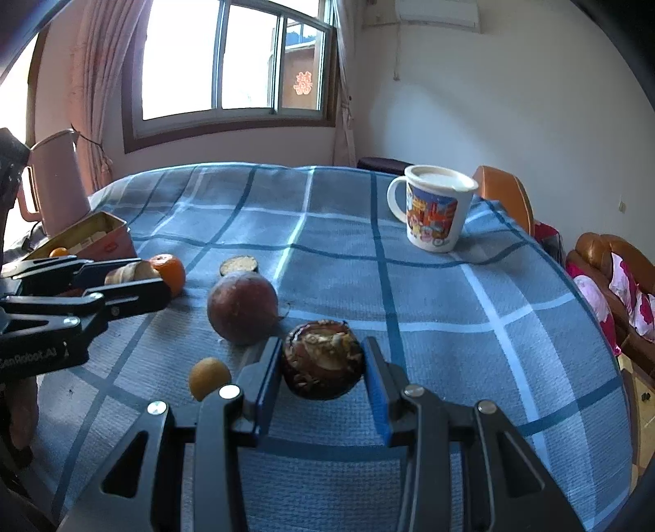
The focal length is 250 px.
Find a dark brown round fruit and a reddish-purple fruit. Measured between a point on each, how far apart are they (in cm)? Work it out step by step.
Dark brown round fruit: at (324, 355), depth ≈ 10.3 cm
Reddish-purple fruit: at (242, 303), depth ≈ 15.2 cm
Difference across the image ≈ 5.3 cm
Depth difference = 15.2 - 10.3 = 4.9 cm
Distance = sqrt(difference across the image^2 + depth difference^2) = sqrt(5.3^2 + 4.9^2) = 7.2 cm
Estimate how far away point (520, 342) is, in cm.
15.9
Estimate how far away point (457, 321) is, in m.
0.201
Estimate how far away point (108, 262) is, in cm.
12.6
